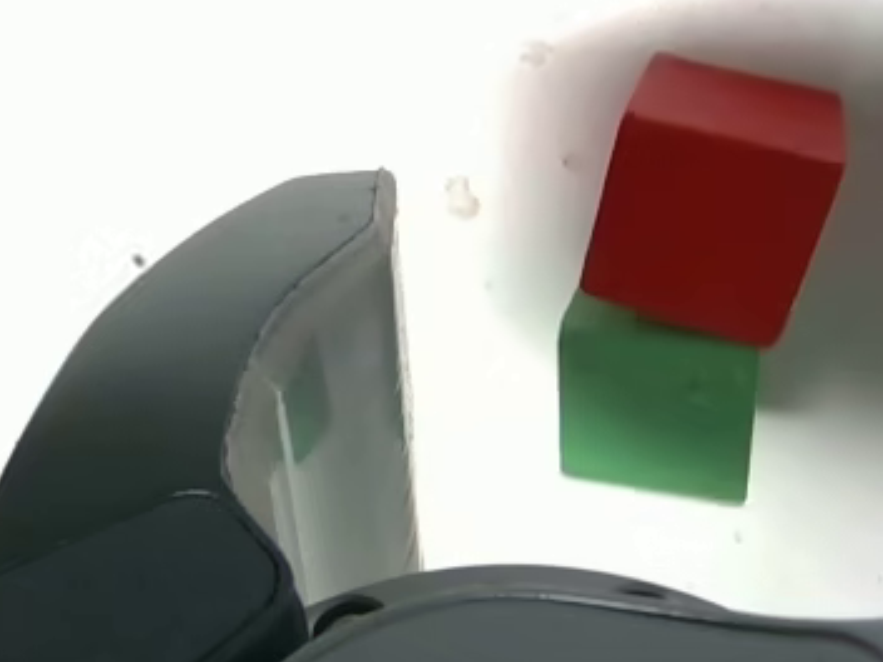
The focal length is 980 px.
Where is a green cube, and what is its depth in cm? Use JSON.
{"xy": [658, 402], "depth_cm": 20.3}
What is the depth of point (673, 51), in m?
0.211
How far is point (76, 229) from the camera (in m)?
0.303
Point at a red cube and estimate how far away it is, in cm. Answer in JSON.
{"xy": [726, 171], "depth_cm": 17.8}
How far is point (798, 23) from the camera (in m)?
0.199
